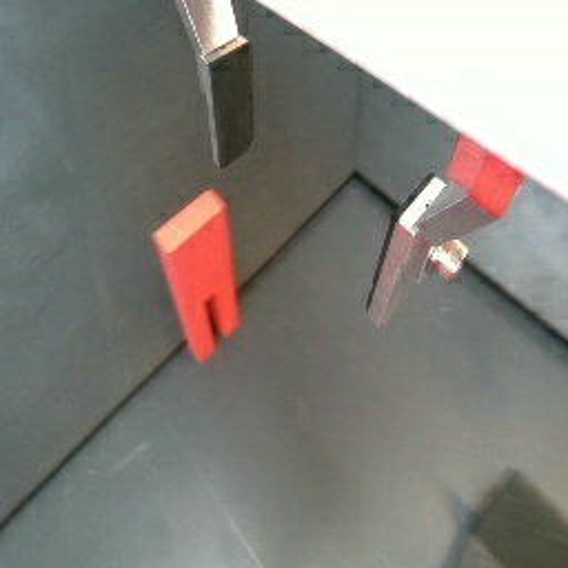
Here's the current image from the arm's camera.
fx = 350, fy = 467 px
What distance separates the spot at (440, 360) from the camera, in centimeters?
Somewhere near 27.4 centimeters.
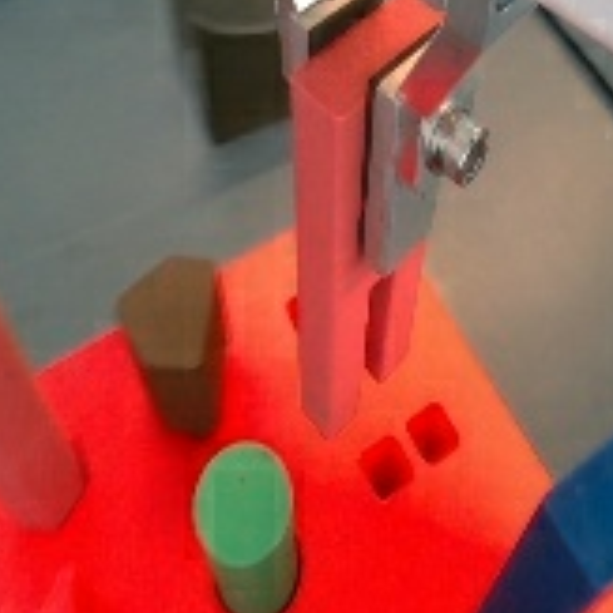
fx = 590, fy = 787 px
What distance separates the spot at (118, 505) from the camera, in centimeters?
Somewhere near 24.9 centimeters.
